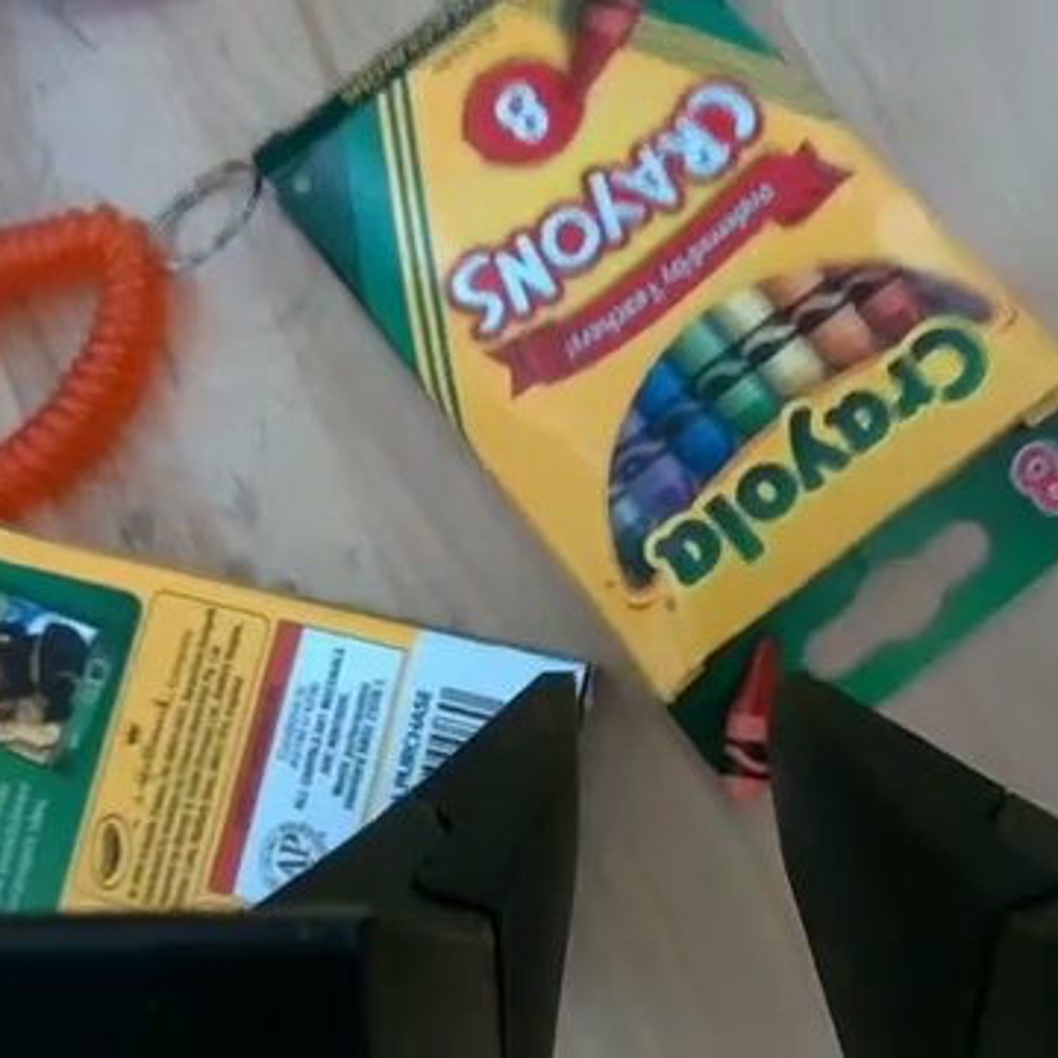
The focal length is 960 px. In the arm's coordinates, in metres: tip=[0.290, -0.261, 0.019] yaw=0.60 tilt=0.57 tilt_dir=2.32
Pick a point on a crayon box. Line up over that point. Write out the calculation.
Crayon box: at (166, 724)
Going straight down, the gripper lands at: (669, 710)
Error right in the image: about -0.069 m
Error up in the image: about -0.001 m
Image right, in the arm's axes = (cos(yaw), sin(yaw)) = (cos(0.60), sin(0.60)) = (0.825, 0.565)
Image up, in the arm's axes = (-sin(yaw), cos(yaw)) = (-0.565, 0.825)
Move = error right * image right + error up * image up = -0.069 * (0.825, 0.565) + (-0.001) * (-0.565, 0.825) = (-0.056, -0.040) m
Goal = tip + move = (0.290, -0.261) + (-0.056, -0.040) = (0.234, -0.301) m
Distance to move = sqrt((-0.056)^2 + (-0.040)^2) = 0.069 m
Lined up to begin with (within 0.02 m)? 0.069 >= 0.02, so no
